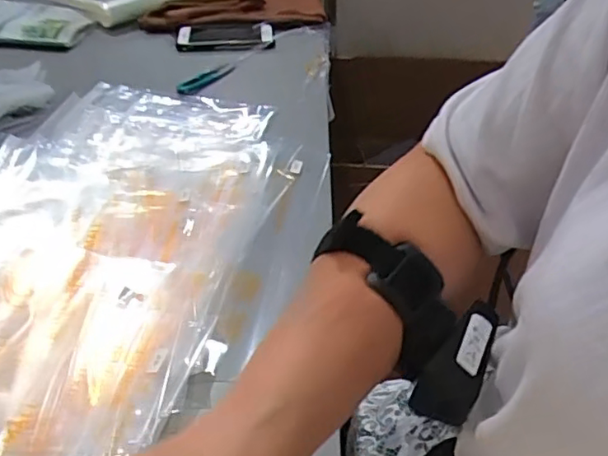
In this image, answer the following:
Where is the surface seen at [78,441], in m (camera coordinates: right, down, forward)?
(-0.142, 0.135, 0.369)

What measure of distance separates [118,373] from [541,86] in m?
0.32

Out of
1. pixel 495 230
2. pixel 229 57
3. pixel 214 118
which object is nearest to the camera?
pixel 495 230

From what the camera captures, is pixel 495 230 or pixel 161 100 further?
pixel 161 100

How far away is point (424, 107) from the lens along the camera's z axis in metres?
1.21

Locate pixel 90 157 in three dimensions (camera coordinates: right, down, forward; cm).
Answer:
(-20.9, -6.9, 57.3)

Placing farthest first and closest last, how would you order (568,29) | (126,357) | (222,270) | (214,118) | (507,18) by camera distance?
1. (507,18)
2. (214,118)
3. (222,270)
4. (126,357)
5. (568,29)

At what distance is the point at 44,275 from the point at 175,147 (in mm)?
202

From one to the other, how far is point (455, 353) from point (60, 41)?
70.8 cm

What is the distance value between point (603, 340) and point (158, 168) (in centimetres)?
46.3

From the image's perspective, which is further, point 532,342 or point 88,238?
point 88,238

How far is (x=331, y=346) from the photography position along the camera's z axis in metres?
0.27

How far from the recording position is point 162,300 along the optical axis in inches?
17.81

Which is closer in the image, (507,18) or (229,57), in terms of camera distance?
(229,57)

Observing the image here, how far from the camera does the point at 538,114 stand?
0.910ft

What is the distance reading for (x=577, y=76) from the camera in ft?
0.84

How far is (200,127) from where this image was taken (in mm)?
650

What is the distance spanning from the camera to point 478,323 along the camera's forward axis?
323 mm

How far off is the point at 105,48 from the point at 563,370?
2.554 ft

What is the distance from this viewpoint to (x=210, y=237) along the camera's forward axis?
50.6 centimetres

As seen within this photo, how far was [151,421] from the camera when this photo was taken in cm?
37.8

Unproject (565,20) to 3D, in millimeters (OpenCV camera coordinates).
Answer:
(119, -95, 267)

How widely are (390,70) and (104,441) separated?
883 millimetres
